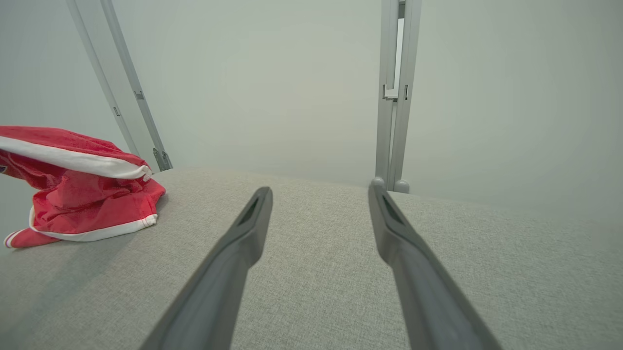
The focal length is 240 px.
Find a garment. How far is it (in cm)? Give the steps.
Location: (82, 194)
Edge pixels: (79, 134), (86, 241)
Size in pixels = √((86 - 79)² + (241 - 134)²) = 107 px
Real size ≈ 15.7 cm
Depth = focal length · real size / size in pixels = 240 · 15.7 / 107 = 35.2 cm
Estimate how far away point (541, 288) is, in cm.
22.6
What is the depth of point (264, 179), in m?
0.489
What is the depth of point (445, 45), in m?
0.506
